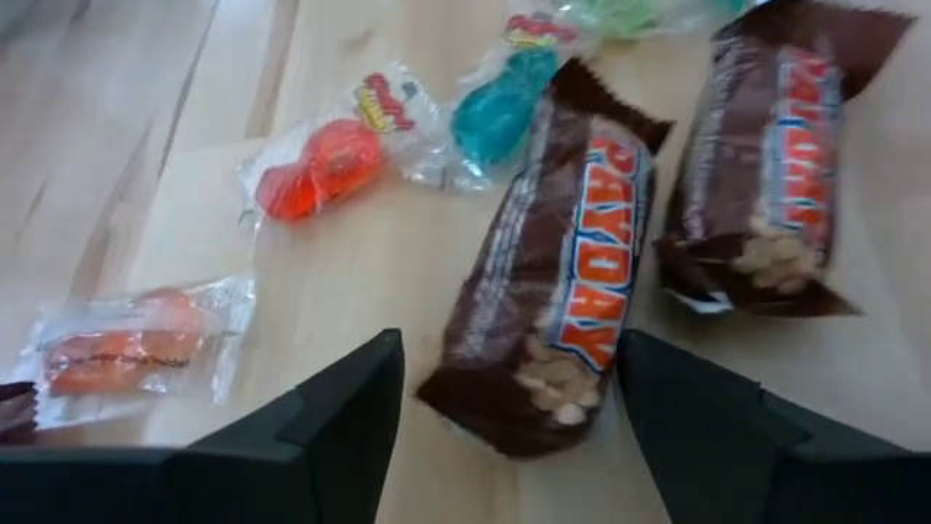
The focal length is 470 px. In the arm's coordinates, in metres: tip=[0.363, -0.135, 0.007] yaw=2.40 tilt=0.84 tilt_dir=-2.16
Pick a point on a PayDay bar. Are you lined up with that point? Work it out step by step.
PayDay bar: pixel (560, 284)
Spot straight below the gripper: (513, 348)
Gap right in the image ≈ 0.012 m
Gap up in the image ≈ 0.011 m
Image right, in the arm's axes = (cos(yaw), sin(yaw)) = (cos(2.40), sin(2.40)) = (-0.737, 0.675)
Image up, in the arm's axes = (-sin(yaw), cos(yaw)) = (-0.675, -0.737)
Move = gap right * image right + gap up * image up = 0.012 * (-0.737, 0.675) + 0.011 * (-0.675, -0.737) = (-0.016, 0.000) m
Target = tip + move = (0.363, -0.135) + (-0.016, 0.000) = (0.347, -0.135) m
Length of the move = sqrt((-0.016)^2 + 0.000^2) = 0.016 m
Lined up (within 0.02 m)? 0.016 < 0.02, so yes
